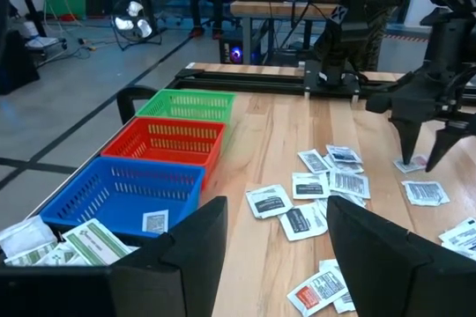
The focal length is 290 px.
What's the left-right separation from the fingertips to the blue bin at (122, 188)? Should be 19.2 cm left.
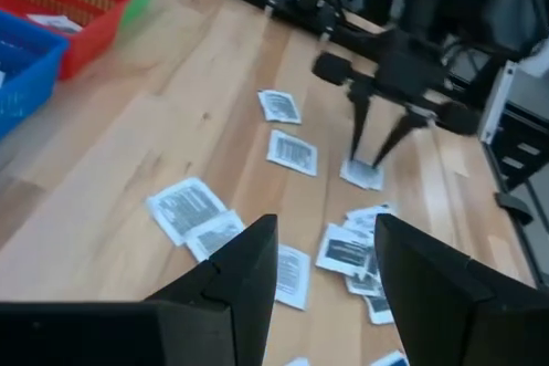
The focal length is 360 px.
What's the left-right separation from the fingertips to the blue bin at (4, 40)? Should be 25.5 cm left.
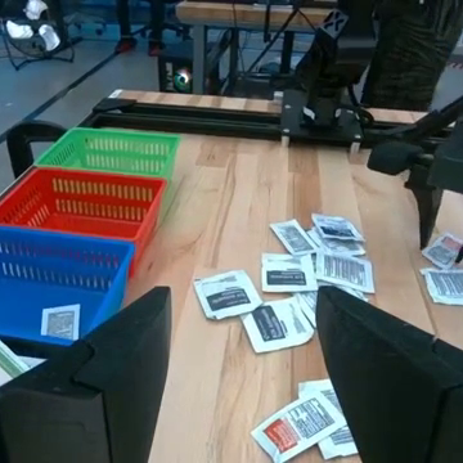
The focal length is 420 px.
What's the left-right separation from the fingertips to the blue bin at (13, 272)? Should be 19.5 cm left.
